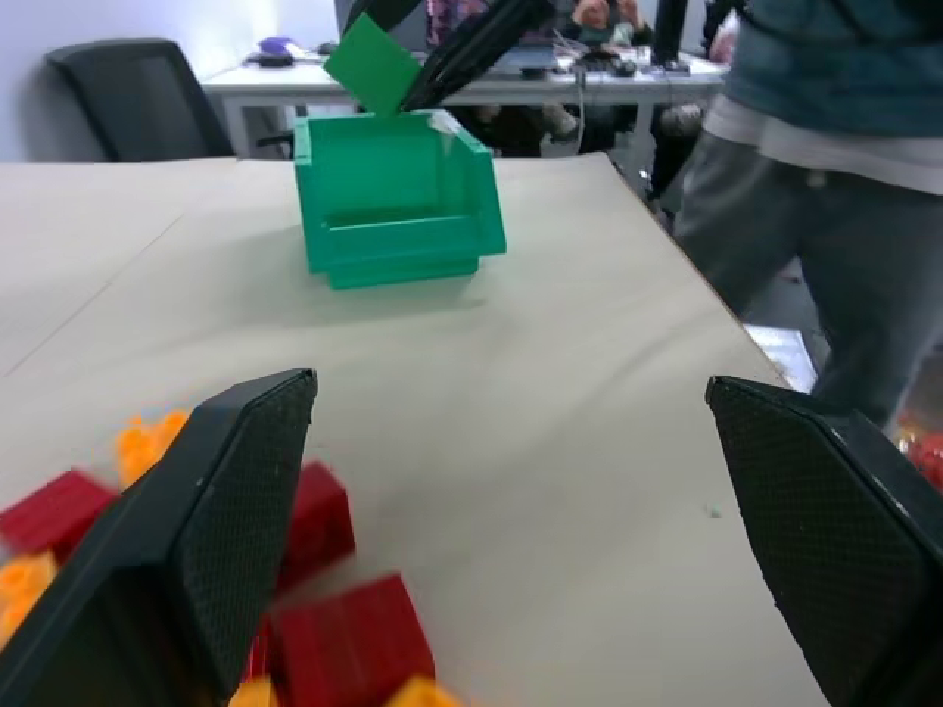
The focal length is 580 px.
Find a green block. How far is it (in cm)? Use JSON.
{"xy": [433, 187], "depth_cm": 46.9}
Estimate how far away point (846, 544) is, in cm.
6.7
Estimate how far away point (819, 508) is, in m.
0.071
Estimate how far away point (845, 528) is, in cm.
6.7
